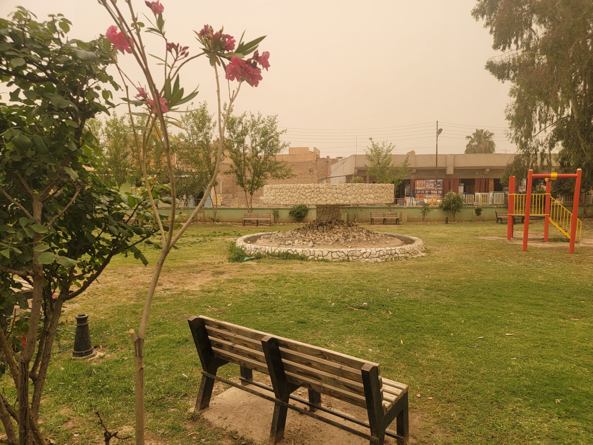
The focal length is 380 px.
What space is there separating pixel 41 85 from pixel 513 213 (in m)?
15.0

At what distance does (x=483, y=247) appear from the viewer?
1269 centimetres

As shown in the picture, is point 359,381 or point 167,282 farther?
point 167,282

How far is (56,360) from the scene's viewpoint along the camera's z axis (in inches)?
165

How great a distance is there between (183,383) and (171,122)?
3.03m

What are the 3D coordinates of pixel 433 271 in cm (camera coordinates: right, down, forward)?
(317, 113, 886)

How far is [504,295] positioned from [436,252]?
4.97 meters

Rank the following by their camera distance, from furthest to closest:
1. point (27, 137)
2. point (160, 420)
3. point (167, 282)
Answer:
point (167, 282) → point (160, 420) → point (27, 137)

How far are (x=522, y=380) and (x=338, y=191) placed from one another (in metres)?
8.28

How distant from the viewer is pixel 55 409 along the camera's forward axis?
10.6 feet

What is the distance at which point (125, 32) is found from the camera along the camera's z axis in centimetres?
133

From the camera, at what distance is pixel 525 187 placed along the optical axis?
3244 cm

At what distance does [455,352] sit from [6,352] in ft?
13.8

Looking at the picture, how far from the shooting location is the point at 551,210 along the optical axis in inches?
1052

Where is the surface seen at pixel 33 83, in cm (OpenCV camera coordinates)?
(-120, -63, 174)

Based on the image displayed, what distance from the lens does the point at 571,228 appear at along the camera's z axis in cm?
1148

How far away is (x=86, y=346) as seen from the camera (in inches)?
169

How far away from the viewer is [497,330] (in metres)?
5.10

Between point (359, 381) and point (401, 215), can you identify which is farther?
point (401, 215)

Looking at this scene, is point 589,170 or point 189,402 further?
point 589,170

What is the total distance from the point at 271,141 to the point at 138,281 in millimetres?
15252

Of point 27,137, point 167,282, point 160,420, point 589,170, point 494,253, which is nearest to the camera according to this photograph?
point 27,137

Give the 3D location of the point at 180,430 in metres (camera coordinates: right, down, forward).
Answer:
(-0.90, 1.62, 2.98)
